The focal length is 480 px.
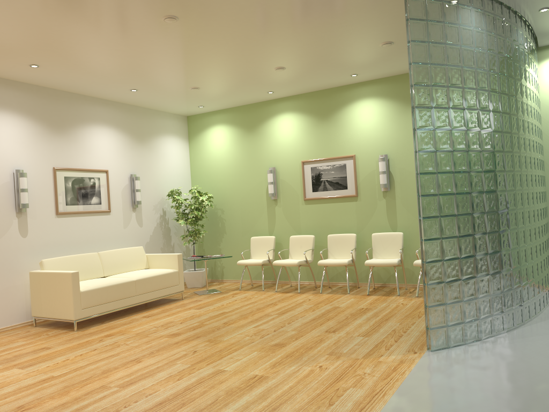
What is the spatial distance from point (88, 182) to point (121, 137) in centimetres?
108

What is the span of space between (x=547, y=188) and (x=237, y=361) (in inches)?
193

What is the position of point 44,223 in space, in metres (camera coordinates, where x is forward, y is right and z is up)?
(6.78, -3.28, -0.25)

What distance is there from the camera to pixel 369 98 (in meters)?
7.73

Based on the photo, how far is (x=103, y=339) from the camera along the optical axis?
543cm

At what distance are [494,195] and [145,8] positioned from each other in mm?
3847

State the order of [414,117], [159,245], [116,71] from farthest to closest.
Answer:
[159,245] > [116,71] > [414,117]

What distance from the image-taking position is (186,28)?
16.7ft

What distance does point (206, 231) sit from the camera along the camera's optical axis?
9.47m

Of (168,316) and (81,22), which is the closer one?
(81,22)

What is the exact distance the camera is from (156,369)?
4.26 m

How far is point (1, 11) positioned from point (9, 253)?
128 inches

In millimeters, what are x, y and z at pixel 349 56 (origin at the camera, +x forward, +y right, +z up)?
(6384, 1012, 2012)

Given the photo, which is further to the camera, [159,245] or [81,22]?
[159,245]

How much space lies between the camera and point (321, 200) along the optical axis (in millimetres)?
8210

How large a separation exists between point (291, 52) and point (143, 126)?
3632 millimetres

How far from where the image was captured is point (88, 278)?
22.5ft

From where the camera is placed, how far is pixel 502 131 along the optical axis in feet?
15.8

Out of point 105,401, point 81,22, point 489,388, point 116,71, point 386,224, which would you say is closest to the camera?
point 489,388

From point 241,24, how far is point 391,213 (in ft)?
13.0

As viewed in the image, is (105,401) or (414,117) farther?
(414,117)

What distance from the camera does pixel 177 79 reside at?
6.98 meters

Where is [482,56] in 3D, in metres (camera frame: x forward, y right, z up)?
(4.68, 2.05, 1.48)
